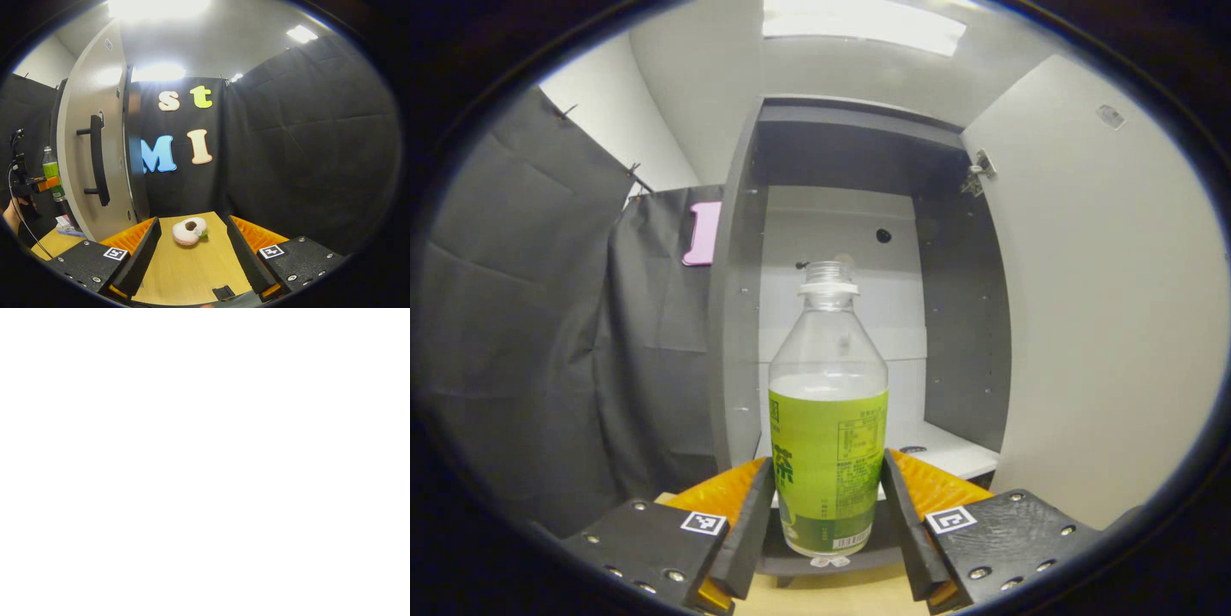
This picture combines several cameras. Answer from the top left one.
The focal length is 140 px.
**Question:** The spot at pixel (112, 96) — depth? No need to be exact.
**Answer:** Around 12 inches.

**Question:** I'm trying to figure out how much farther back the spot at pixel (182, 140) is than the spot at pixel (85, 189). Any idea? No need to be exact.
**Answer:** The spot at pixel (182, 140) is farther by 36 inches.

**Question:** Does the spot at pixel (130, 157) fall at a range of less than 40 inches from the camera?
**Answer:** yes

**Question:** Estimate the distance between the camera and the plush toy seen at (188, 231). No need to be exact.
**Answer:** Its depth is about 22 inches.

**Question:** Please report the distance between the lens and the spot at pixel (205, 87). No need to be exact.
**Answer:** Somewhere near 46 inches.

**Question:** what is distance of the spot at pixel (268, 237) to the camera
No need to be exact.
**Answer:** I'd say 3 inches.

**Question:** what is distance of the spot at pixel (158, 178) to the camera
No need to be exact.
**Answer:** About 39 inches.

